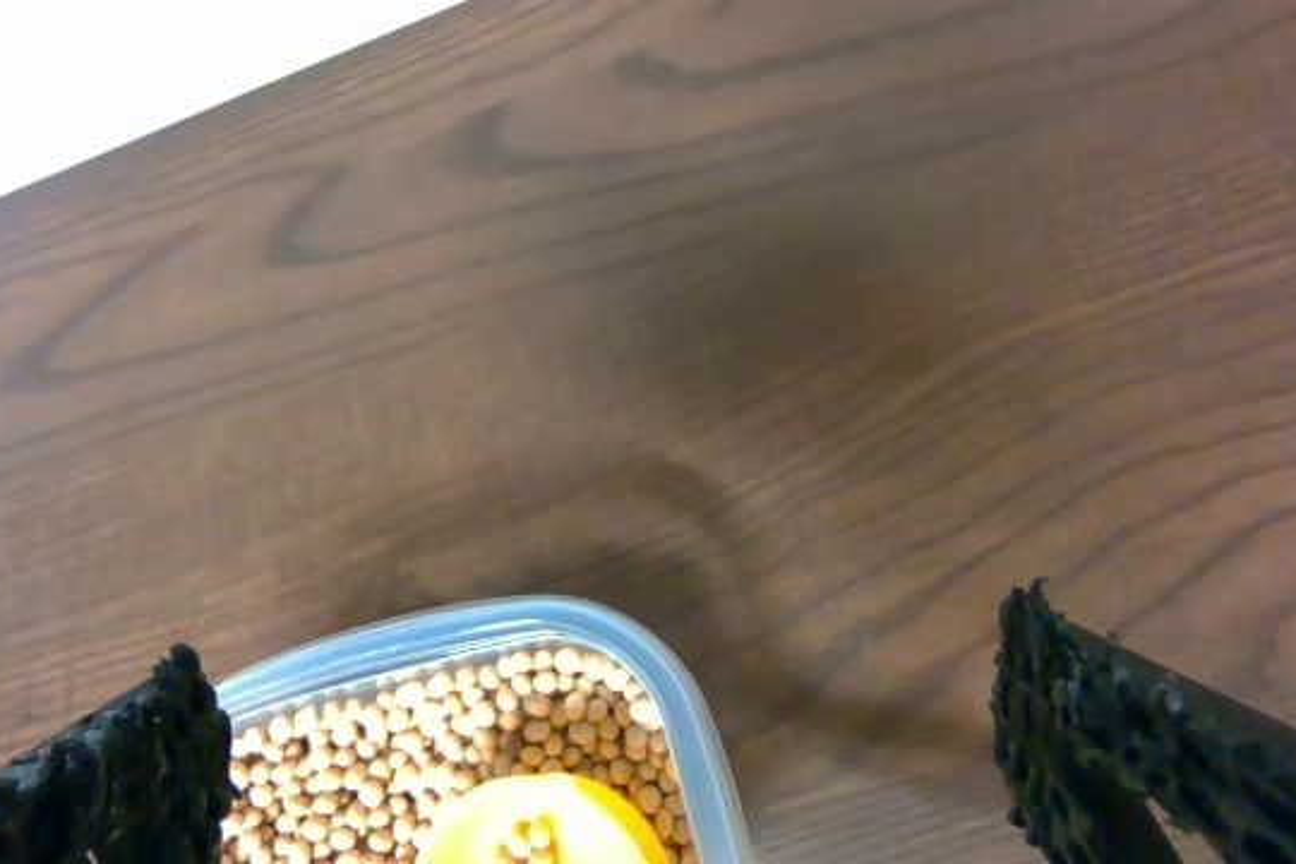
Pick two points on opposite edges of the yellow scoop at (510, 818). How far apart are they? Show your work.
Physical size ≈ 5.0 cm
Endpoints: (438, 818), (642, 818)
Apparent size = 642 - 438 = 204 px
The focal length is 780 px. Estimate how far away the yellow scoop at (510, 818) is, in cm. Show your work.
Depth = focal length * physical size / apparent size = 780 * 5.0 / 204 = 19.1 cm
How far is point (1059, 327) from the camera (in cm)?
25.6
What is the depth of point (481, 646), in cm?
20.3
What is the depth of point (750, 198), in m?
0.295
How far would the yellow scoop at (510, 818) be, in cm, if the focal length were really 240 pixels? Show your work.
Depth = focal length * physical size / apparent size = 240 * 5.0 / 204 = 5.9 cm
